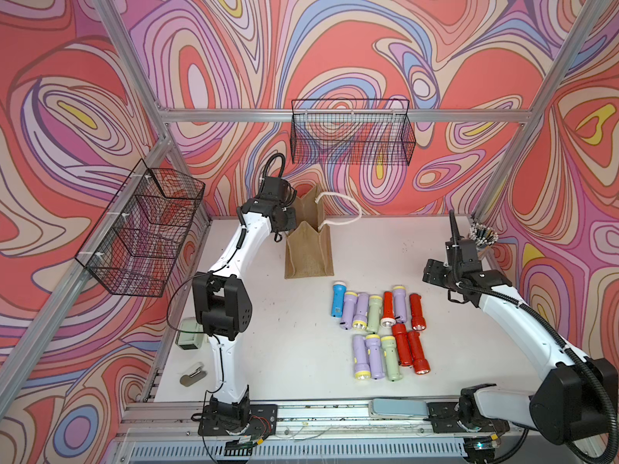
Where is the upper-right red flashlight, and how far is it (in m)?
(419, 324), 0.891 m
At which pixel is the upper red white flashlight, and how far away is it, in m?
(388, 320), 0.897 m
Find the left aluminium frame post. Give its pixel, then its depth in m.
(115, 25), 0.709 m
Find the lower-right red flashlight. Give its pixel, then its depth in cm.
(421, 364), 81.7 cm
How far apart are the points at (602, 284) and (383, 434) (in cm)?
65.7
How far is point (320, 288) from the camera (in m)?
1.019
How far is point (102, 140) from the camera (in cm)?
70.2
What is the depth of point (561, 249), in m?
0.811
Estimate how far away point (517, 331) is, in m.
0.499
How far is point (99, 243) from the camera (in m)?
0.646
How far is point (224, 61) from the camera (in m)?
0.811
